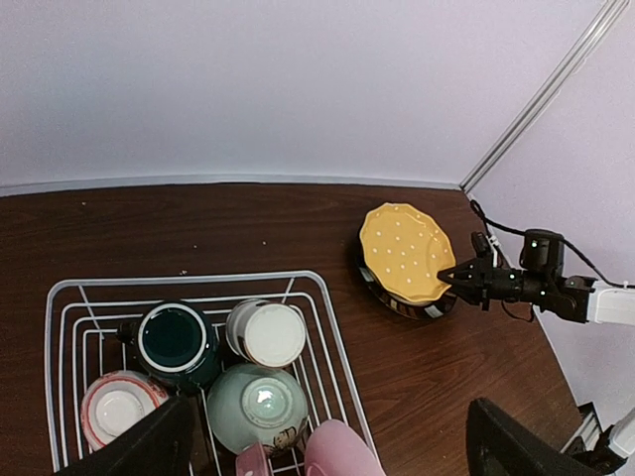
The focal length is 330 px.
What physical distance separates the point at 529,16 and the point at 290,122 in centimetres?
52.9

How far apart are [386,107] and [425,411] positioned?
536mm

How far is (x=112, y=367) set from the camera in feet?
1.10

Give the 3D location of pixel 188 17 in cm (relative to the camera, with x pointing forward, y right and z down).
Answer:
(33.7, -17.9, -29.8)

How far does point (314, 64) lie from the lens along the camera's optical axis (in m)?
0.47

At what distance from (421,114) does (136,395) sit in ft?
2.21

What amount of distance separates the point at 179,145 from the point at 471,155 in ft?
2.32

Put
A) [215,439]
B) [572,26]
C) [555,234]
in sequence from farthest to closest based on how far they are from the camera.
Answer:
[572,26], [555,234], [215,439]

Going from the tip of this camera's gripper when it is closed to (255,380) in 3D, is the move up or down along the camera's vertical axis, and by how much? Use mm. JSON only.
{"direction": "down", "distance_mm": 82}

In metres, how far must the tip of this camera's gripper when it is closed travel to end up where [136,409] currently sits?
0.26

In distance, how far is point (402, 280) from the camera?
55.3cm

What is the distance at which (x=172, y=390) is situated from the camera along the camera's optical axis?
13.00 inches

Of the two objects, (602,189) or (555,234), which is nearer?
(555,234)

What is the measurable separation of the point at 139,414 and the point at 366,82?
576 millimetres

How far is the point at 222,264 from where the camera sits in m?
0.48

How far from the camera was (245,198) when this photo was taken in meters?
0.57

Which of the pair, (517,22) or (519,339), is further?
(519,339)

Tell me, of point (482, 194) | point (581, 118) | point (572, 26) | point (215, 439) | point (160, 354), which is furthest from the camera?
point (482, 194)

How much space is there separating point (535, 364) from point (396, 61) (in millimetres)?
673

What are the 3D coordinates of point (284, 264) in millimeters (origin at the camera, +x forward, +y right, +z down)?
(522, -66, 26)

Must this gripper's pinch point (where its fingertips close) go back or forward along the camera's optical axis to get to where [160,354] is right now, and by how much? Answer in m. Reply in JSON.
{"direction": "forward", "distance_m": 0.184}

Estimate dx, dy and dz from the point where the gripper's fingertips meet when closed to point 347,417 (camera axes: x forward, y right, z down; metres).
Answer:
(0.320, 0.028, 0.178)

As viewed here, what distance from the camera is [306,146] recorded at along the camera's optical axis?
2.001 feet

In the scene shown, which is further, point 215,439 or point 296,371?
point 296,371

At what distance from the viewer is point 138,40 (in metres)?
0.33

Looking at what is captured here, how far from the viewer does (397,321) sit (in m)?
0.54

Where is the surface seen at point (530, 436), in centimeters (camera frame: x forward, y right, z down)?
(6.4, 5.1, 4.7)
